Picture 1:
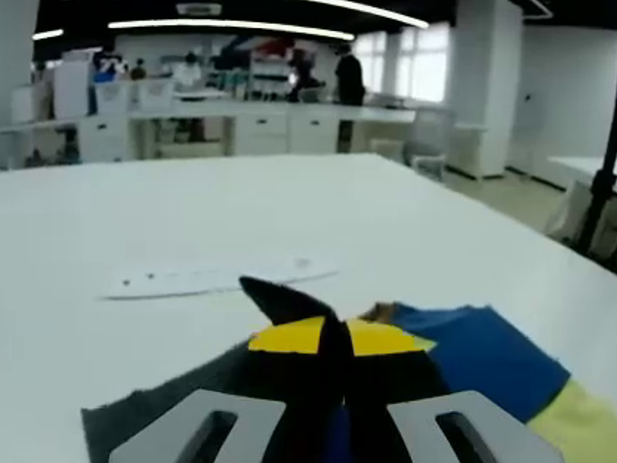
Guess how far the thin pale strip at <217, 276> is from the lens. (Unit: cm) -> 37.2 centimetres
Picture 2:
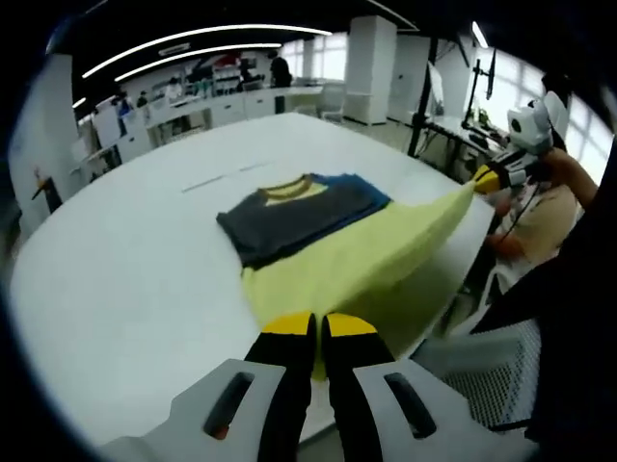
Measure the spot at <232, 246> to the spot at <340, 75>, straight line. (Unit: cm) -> 528.6 centimetres
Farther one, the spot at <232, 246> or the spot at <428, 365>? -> the spot at <232, 246>
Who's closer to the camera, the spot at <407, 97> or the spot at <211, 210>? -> the spot at <211, 210>
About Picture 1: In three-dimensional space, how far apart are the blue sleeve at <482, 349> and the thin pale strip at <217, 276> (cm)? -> 30.8 centimetres
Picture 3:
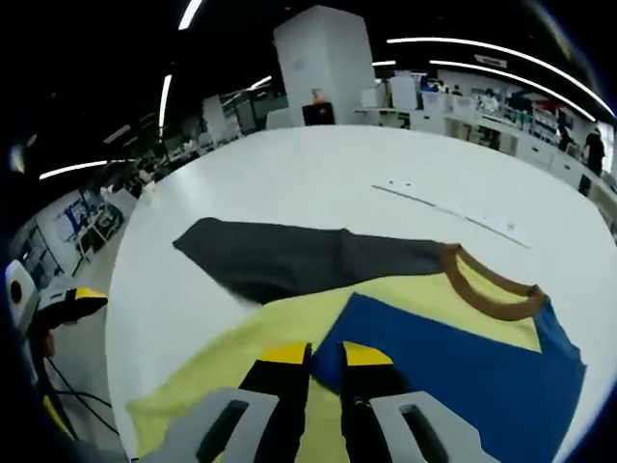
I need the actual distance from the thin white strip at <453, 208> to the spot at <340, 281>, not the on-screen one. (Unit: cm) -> 22.2 centimetres
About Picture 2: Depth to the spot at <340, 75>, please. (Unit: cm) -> 401.7 centimetres
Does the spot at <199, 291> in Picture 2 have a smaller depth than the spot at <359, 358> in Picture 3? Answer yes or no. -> no
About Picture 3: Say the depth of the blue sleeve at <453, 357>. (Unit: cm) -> 11.8 centimetres
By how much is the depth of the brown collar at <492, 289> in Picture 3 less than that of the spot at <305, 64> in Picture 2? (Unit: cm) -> 433.7 centimetres
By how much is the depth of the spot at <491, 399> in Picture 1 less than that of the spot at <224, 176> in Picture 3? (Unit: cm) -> 40.7 centimetres
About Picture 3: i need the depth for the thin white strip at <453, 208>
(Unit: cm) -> 26.7 centimetres
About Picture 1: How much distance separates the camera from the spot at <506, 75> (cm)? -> 323.1 centimetres
